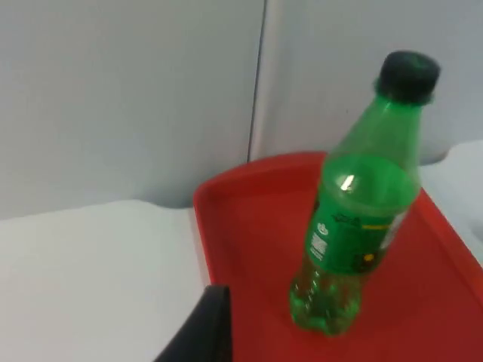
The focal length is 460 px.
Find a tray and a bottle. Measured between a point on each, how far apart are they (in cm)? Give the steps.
Tray: pixel (421, 313), depth ≈ 41.2 cm
Bottle: pixel (370, 186), depth ≈ 27.2 cm
Offset in the image plane ≈ 13.9 cm
Depth offset = 41.2 - 27.2 = 14.0 cm
Straight-line distance = sqrt(offset in the image plane^2 + depth offset^2) = sqrt(13.9^2 + 14.0^2) = 19.7 cm
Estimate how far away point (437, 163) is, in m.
0.579
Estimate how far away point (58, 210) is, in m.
0.462
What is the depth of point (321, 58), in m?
0.435
